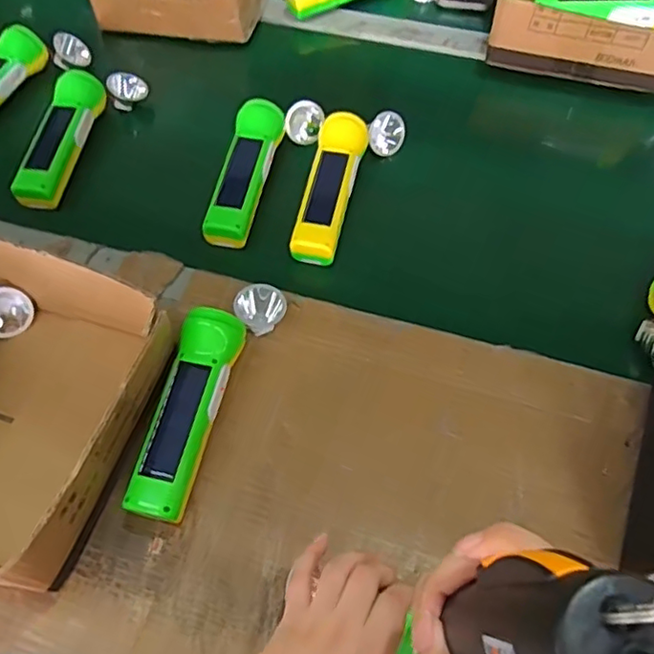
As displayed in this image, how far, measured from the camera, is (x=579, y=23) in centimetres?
63.1

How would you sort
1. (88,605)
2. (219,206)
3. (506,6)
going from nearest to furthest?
(88,605) < (219,206) < (506,6)

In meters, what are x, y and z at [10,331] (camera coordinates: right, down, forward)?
(-0.274, 0.004, 0.507)

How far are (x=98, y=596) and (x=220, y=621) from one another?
3.57 inches

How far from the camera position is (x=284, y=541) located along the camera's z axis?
17.07 inches

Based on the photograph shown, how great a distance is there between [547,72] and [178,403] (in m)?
0.569

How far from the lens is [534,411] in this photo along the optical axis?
0.475 meters

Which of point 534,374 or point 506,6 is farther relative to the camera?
point 506,6

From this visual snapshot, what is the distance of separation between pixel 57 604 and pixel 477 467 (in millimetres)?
323

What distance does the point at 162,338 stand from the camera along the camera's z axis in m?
0.450

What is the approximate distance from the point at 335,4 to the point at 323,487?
0.613 meters

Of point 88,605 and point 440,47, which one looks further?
point 440,47

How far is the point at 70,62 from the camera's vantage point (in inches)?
27.82

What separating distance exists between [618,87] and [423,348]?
429 millimetres

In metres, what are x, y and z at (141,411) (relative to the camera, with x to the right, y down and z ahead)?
(-0.144, 0.065, 0.453)

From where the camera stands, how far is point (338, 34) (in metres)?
0.763

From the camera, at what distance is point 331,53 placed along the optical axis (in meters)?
0.779

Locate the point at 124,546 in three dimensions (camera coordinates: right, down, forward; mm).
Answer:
(-149, 161, 432)

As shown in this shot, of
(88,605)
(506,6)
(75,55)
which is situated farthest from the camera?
(75,55)

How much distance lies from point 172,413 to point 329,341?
0.147 m

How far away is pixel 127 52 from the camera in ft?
2.531

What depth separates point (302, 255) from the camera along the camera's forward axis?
555mm

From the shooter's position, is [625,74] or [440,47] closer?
[625,74]
